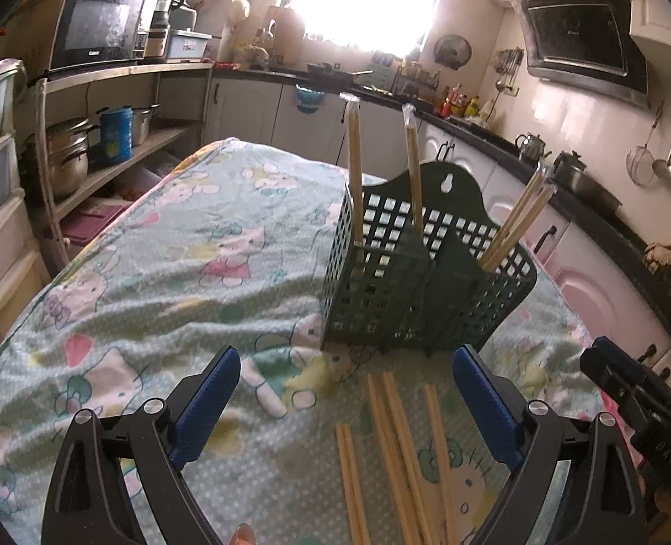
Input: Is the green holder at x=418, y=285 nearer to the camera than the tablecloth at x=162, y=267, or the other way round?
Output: The green holder
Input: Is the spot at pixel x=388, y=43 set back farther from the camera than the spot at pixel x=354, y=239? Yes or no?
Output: Yes
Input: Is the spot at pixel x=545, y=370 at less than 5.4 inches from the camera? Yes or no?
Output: No
